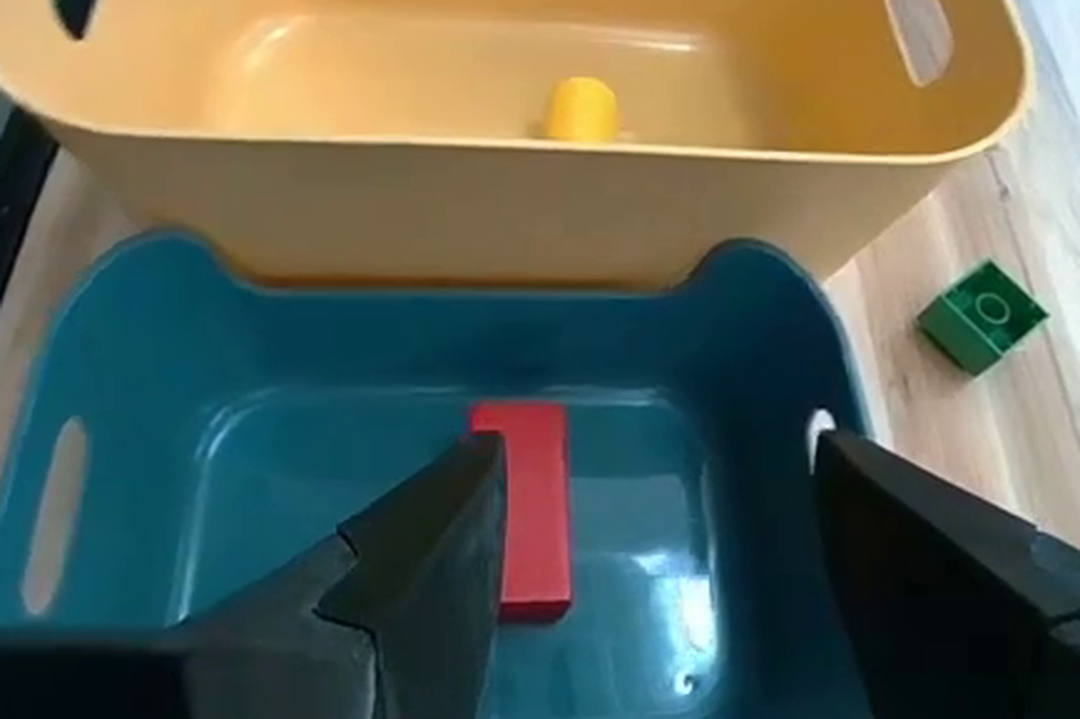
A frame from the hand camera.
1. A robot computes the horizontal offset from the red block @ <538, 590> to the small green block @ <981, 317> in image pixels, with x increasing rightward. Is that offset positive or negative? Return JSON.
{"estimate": "positive"}
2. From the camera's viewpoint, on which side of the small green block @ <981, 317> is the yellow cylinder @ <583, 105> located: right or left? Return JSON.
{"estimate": "left"}
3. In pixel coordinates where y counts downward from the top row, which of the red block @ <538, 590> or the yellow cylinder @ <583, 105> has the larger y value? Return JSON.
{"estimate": "the red block"}
